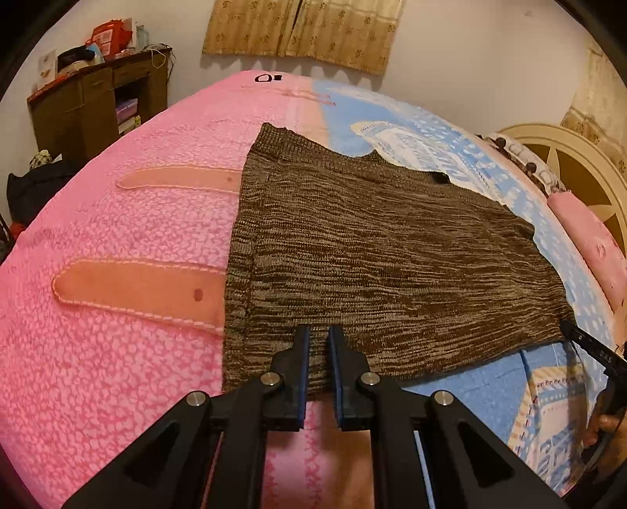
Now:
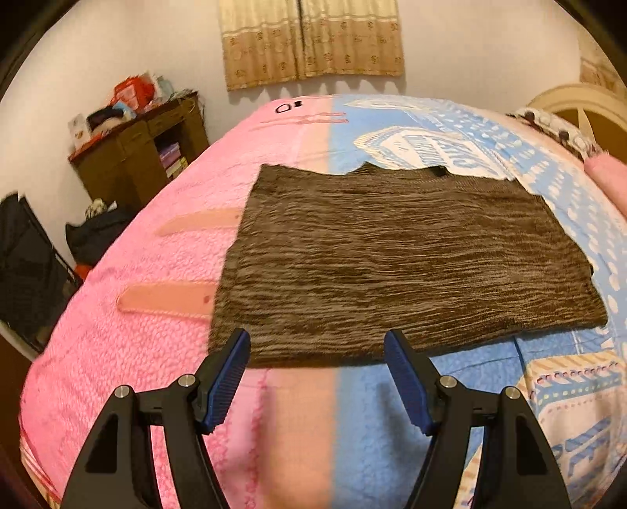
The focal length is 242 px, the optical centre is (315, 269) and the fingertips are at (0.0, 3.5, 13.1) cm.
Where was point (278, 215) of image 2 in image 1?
[294, 187]
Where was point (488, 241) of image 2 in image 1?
[498, 256]
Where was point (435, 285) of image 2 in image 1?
[467, 295]
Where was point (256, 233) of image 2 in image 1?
[272, 206]
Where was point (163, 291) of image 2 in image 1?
[127, 274]
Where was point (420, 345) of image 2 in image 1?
[469, 359]
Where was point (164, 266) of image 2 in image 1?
[126, 234]
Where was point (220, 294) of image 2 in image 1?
[234, 294]
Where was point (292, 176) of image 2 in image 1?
[299, 145]
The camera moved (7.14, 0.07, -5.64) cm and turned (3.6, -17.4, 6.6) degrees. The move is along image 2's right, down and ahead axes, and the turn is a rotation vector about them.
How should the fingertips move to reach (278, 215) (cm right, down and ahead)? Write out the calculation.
In image 1: (294, 187)
Lens distortion: small
Without the rotation = (294, 187) rotated by (-3.6, 17.4, -6.6) degrees = (359, 201)
Shift in x = 359 − 278 = 81 px
Pixels from centre = 359 − 315 = 44 px
Depth = (focal length × move right − pixels from centre × move ahead) ÷ shift = (242 × 7.14 − 44 × (-5.64)) ÷ 81 = (1727.88 − (-248.16)) ÷ 81 = 1976.04 ÷ 81 = 24.4 cm
Right of the camera ≈ -3.8 cm
Down from the camera ≈ -5.6 cm
From the fingertips = (right, down, depth) − fingertips = (-3.8, -5.6, 24.4) − (0.0, 3.5, 13.1) = (-3.8, -9.1, 11.3) cm
Between the fingers? no
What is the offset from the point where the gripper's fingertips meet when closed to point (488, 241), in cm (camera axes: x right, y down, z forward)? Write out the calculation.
In image 1: (498, 256)
Lens distortion: too large to triangulate
Depth ≈ 19.4 cm
Right of the camera ≈ 17.3 cm
Down from the camera ≈ -2.8 cm
From the fingertips = (right, down, depth) − fingertips = (17.3, -2.8, 19.4) − (0.0, 3.5, 13.1) = (17.3, -6.3, 6.3) cm
Between the fingers? no
